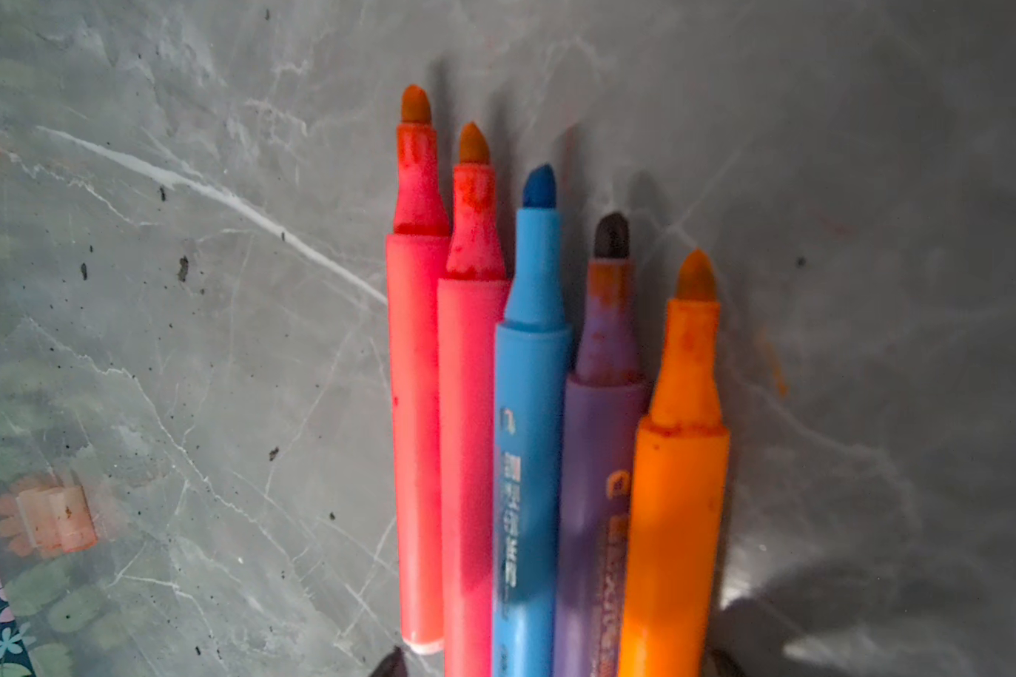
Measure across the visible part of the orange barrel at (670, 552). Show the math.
True size ≈ 1.5 cm
Endpoints: (629, 549), (716, 557)
Apparent size = sqrt((716 - 629)^2 + (557 - 549)^2) = 87 px
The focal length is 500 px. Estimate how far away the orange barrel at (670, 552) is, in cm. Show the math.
Depth = focal length * true size / apparent size = 500 * 1.5 / 87 = 8.6 cm
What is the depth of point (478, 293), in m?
0.095
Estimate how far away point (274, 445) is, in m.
0.171
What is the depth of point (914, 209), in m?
0.068
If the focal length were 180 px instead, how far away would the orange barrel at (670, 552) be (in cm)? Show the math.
Depth = focal length * true size / apparent size = 180 * 1.5 / 87 = 3.1 cm
